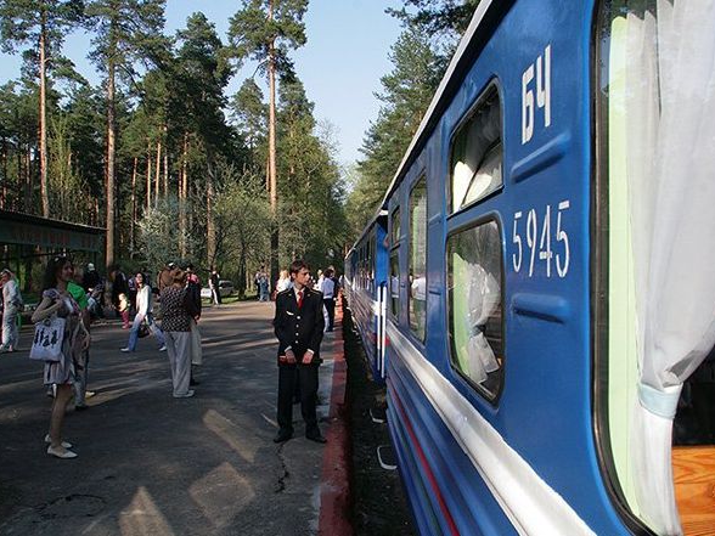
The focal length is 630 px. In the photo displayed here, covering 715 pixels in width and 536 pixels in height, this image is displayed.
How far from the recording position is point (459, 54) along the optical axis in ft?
8.75

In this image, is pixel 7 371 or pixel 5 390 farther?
pixel 7 371

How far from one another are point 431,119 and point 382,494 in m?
3.56

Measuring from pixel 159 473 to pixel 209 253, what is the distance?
32.1 metres

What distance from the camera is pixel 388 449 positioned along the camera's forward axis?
6.73m

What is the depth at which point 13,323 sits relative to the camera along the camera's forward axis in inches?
483

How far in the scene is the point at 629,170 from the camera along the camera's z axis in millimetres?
1306

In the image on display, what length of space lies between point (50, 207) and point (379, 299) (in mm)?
29952

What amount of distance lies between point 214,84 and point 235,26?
696 centimetres

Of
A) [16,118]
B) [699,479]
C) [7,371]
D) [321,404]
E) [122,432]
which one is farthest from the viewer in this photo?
[16,118]

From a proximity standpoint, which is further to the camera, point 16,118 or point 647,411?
point 16,118

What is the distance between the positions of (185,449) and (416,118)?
130 ft

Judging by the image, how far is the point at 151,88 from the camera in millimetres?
36430

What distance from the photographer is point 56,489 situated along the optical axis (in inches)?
193

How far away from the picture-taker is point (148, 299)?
12.2m

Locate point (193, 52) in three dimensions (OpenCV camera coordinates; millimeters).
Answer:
(-10226, -13483, 39788)

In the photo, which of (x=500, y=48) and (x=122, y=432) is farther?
(x=122, y=432)

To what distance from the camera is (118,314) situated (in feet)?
71.0

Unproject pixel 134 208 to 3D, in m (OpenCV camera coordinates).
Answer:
(-18.00, -4.82, 51.48)

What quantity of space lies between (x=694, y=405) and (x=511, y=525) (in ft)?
2.27

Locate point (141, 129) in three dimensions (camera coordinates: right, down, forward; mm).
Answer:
(-15362, -9881, 45393)

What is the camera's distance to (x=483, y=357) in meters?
2.55

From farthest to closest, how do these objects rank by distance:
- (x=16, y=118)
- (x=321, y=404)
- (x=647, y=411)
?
(x=16, y=118)
(x=321, y=404)
(x=647, y=411)
